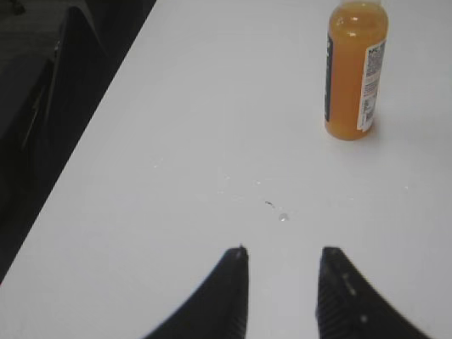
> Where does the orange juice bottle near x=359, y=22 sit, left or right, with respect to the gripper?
right
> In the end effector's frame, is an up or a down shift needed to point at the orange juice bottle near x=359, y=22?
up
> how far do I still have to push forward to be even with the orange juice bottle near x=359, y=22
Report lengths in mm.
261
